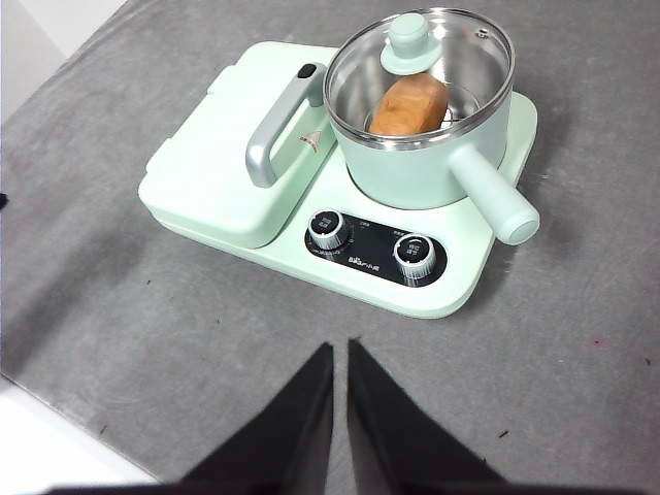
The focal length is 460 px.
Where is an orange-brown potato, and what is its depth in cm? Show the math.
Pixel: (414, 105)
Opposite edges: (385, 96), (441, 123)
Size in pixels = sqrt((441 - 385)**2 + (123 - 96)**2) = 62 px
Actual size ~ 5.1 cm
Depth = focal length * actual size / size in pixels = 460 * 5.1 / 62 = 37.8 cm
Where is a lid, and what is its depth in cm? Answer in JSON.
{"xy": [464, 51], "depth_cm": 39.0}
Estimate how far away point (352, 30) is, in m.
0.69
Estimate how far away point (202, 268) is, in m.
0.52
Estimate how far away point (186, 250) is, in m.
0.54
